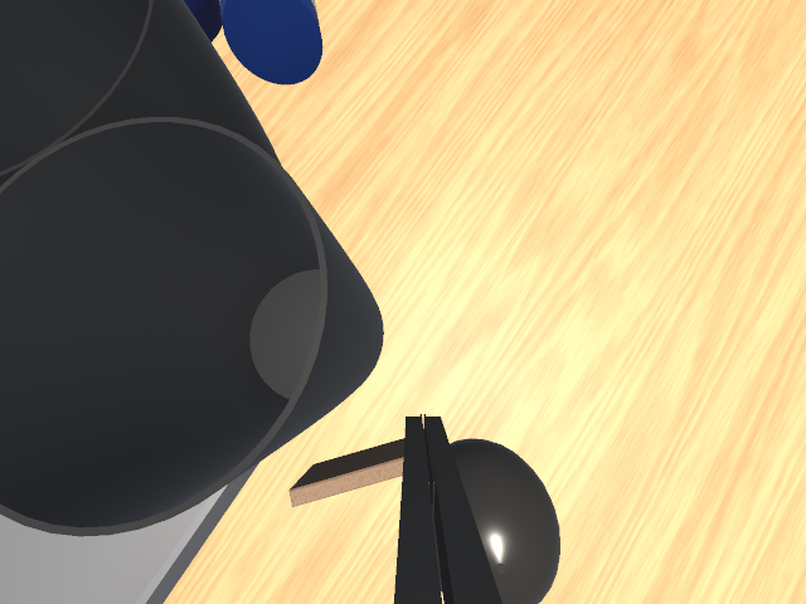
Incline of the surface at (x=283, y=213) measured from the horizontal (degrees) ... 90
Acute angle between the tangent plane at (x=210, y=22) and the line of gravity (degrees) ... 22
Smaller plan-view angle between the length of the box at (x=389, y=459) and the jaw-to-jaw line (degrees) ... 16
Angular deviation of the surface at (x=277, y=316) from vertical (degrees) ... 90
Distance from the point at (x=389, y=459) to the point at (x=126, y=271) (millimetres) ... 139
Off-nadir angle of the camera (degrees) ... 10
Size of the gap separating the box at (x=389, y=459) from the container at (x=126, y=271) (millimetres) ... 31
